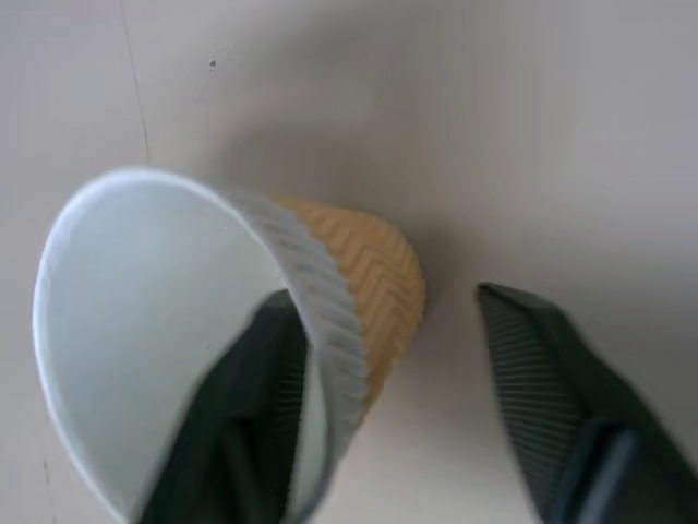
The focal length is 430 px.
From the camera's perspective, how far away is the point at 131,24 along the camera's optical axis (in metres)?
0.201

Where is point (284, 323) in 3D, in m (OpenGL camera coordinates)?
(-0.012, -0.010, -0.076)

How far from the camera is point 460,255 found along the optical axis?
5.26 inches

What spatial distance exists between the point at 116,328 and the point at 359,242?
7.1 cm

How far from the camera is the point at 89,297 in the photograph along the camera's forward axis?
111 millimetres

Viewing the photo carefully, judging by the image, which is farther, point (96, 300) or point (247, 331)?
point (96, 300)

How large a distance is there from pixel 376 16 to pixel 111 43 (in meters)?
0.146

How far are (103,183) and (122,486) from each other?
0.073 meters

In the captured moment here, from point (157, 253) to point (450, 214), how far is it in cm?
8.7

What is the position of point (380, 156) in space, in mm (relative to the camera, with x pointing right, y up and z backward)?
(10, 37, -145)

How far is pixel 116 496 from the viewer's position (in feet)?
0.333

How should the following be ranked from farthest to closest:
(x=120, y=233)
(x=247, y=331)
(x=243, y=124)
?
1. (x=243, y=124)
2. (x=120, y=233)
3. (x=247, y=331)

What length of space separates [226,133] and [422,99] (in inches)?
3.44

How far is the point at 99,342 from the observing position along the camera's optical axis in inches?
4.52

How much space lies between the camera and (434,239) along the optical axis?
0.449 ft

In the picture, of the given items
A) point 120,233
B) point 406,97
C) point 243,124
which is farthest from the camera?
point 243,124

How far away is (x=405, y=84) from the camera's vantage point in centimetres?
14.0

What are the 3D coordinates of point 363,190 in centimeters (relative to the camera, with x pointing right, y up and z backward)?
(0.5, 2.6, -14.8)

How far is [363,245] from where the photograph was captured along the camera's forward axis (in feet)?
0.349

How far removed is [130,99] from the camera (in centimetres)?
20.8

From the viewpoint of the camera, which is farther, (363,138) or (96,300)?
(363,138)

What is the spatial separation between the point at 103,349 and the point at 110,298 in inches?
0.56

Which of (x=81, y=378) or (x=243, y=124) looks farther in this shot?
(x=243, y=124)
